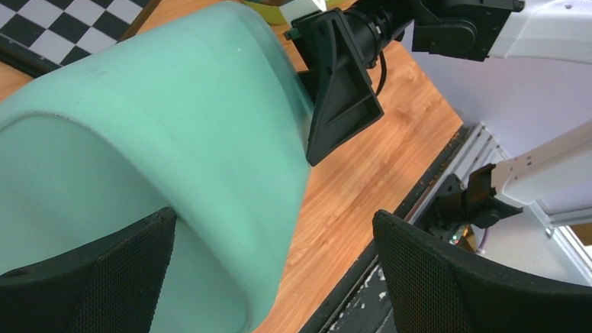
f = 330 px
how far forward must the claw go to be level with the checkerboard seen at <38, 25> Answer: Along the gripper's pointing direction, the checkerboard lies ahead of the fingertips by 12.1 inches.
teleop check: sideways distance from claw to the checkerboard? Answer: Measured left/right from the fingertips, the checkerboard sits 11.6 inches left.
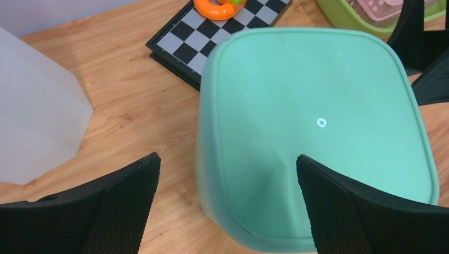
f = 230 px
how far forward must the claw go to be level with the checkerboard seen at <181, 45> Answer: Along the gripper's pointing direction, the checkerboard lies ahead of the fingertips by 12.4 inches.
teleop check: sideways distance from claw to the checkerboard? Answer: Measured left/right from the fingertips, the checkerboard sits 3.7 inches left.
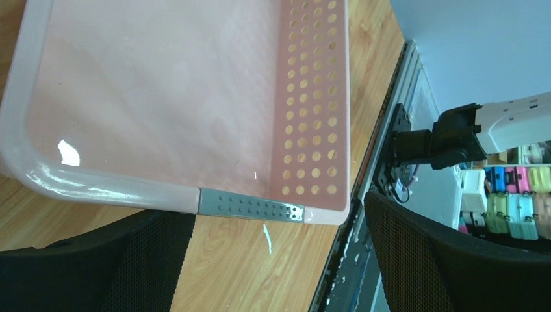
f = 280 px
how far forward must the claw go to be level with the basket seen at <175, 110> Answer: Along the gripper's pointing direction, the basket lies ahead of the fingertips by 3.3 inches.
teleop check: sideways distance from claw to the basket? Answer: Measured left/right from the fingertips, the basket sits 3.2 inches left.
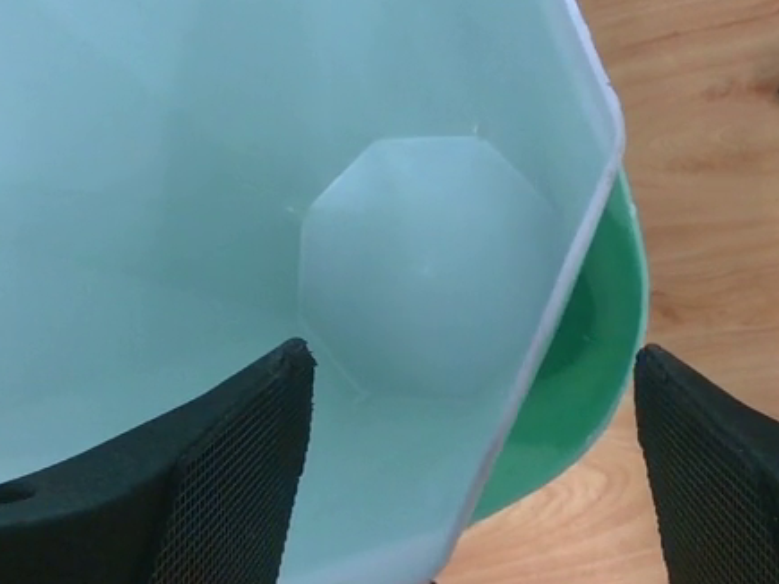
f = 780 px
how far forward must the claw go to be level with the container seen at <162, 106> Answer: Along the gripper's pointing direction, the container seen at <162, 106> lies ahead of the fingertips by 6.4 inches.
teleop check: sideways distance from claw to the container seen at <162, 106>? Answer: Measured left/right from the fingertips, the container seen at <162, 106> sits 5.0 inches left.
